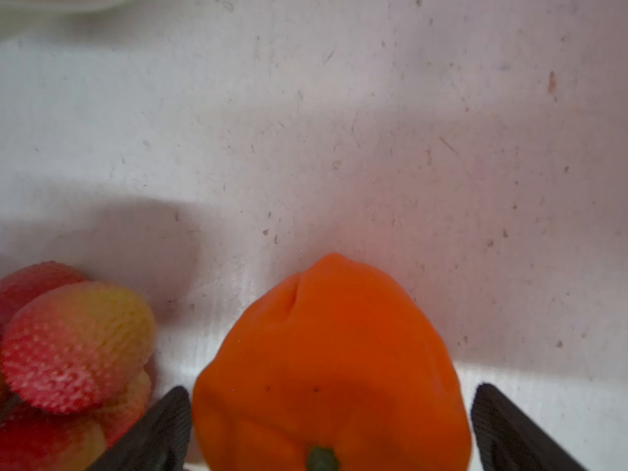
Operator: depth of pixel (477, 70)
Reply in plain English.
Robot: From the lens, pixel (477, 70) is about 10.6 centimeters away.
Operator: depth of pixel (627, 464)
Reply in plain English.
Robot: From the lens, pixel (627, 464) is about 12.3 centimeters away.
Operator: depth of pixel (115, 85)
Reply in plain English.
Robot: From the lens, pixel (115, 85) is about 12.3 centimeters away.
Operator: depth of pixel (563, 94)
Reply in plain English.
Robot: From the lens, pixel (563, 94) is about 10.3 centimeters away.
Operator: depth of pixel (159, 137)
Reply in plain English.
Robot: From the lens, pixel (159, 137) is about 12.5 centimeters away.
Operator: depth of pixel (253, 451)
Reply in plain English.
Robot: From the lens, pixel (253, 451) is about 7.3 centimeters away.
